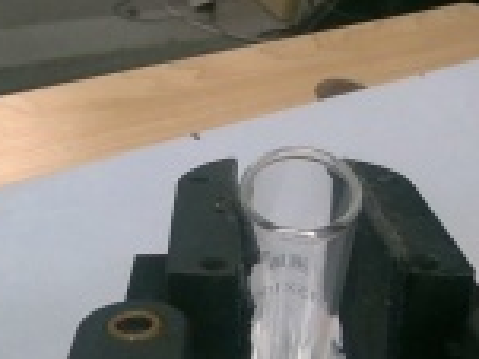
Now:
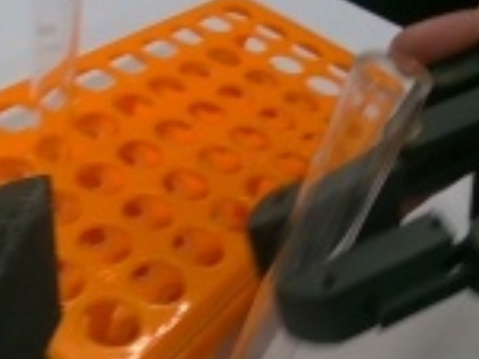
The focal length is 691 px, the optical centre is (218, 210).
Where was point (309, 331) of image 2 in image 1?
moved
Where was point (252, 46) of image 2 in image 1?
out of view
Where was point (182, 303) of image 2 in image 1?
out of view
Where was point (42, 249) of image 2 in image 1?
on the gripper
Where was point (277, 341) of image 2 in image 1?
out of view
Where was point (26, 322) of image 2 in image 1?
on the gripper
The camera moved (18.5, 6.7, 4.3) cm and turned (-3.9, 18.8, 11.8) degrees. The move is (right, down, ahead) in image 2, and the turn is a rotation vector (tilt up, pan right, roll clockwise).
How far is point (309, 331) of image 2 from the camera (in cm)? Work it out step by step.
Match in image 1: it moved, so can't triangulate
Depth by eye: about 14.9 cm
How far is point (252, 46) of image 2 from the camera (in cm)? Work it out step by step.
Match in image 1: out of view, so can't triangulate
Depth by eye: about 35.3 cm
